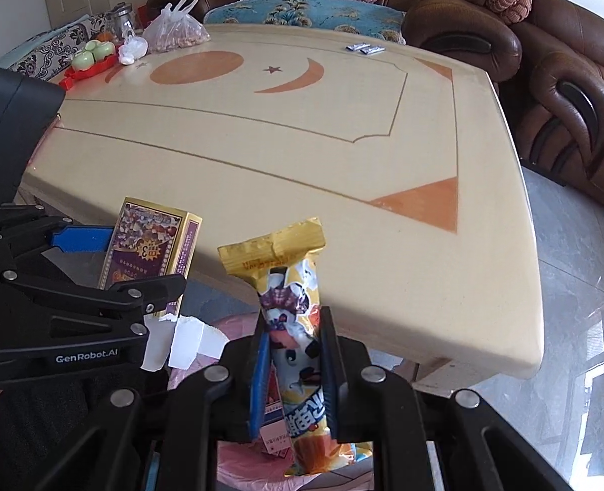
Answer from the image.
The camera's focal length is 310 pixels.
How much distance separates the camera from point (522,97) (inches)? Depth: 38.3 inches.
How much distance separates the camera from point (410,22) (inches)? Depth: 36.2 inches.
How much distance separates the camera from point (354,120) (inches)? Depth: 16.1 inches.
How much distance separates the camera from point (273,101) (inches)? Depth: 17.2 inches.
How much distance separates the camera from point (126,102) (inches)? Depth: 18.1 inches.
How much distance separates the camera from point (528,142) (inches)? Depth: 40.7 inches.
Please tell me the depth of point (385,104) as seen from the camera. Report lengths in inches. That's 17.6 inches.
